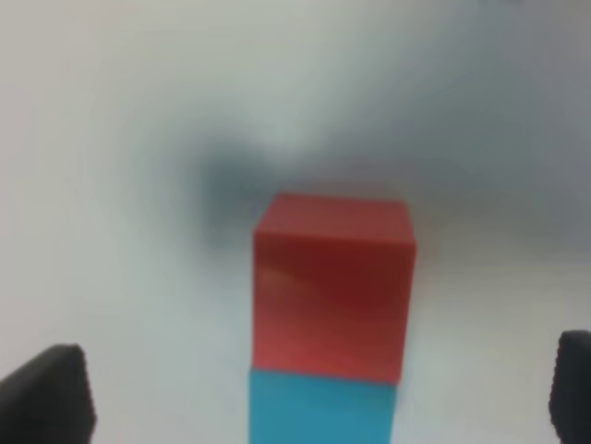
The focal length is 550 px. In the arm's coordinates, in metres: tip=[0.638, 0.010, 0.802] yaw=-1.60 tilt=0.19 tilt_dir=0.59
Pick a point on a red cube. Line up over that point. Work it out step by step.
Red cube: at (334, 277)
Going straight down, the gripper lands at: (323, 311)
Offset right in the image ≈ 0.003 m
Offset up in the image ≈ 0.010 m
Image right, in the arm's axes = (cos(yaw), sin(yaw)) = (cos(-1.60), sin(-1.60)) = (-0.029, -1.000)
Image up, in the arm's axes = (-sin(yaw), cos(yaw)) = (1.000, -0.029)
Move = offset right × image right + offset up × image up = 0.003 × (-0.029, -1.000) + 0.010 × (1.000, -0.029) = (0.010, -0.003) m
Goal = tip + move = (0.638, 0.010) + (0.010, -0.003) = (0.648, 0.007) m
Distance to move = √(0.010² + (-0.003)²) = 0.010 m
Already lined up (within 0.02 m)? 0.010 < 0.02, so yes
